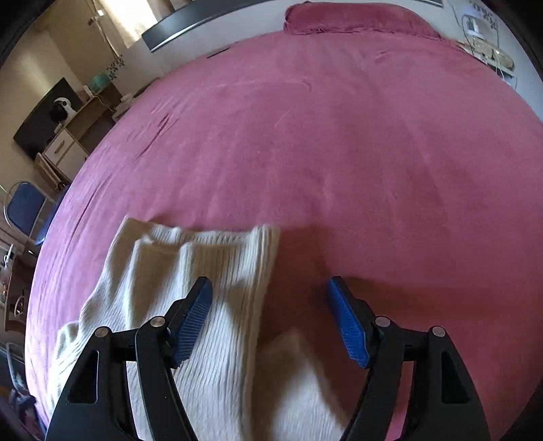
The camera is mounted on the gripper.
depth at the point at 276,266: 14.6 centimeters
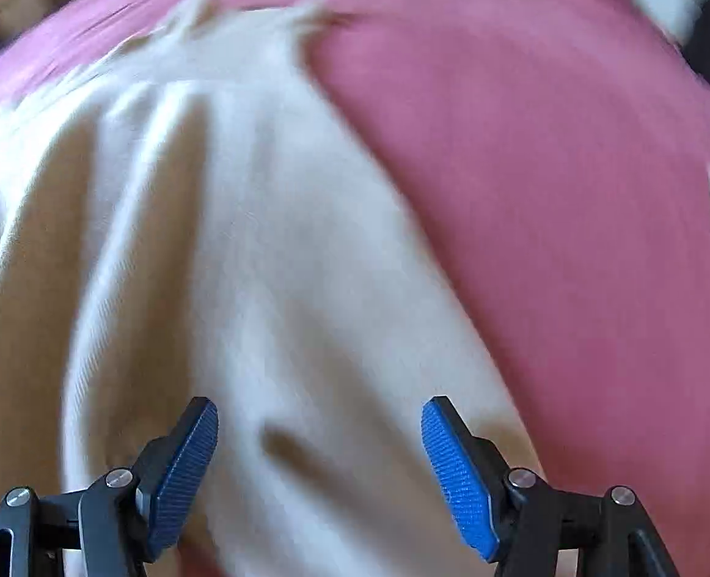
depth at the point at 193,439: 9.0 centimeters
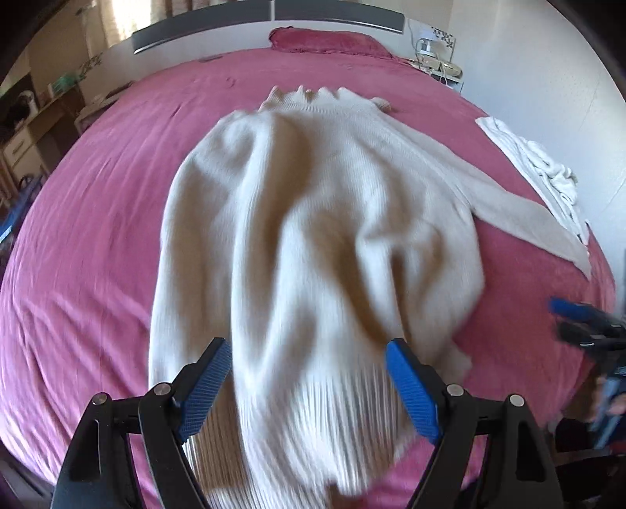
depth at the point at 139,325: 18.1 centimeters
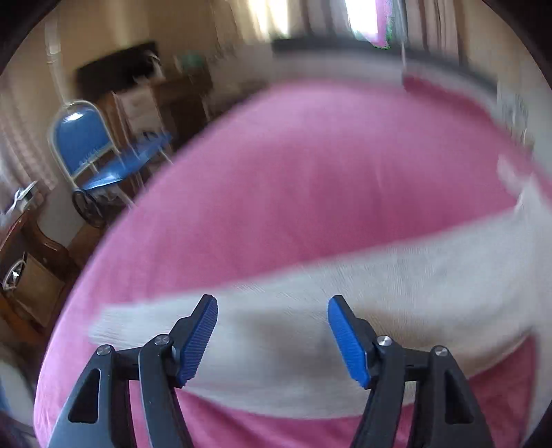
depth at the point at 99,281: 18.3 centimeters
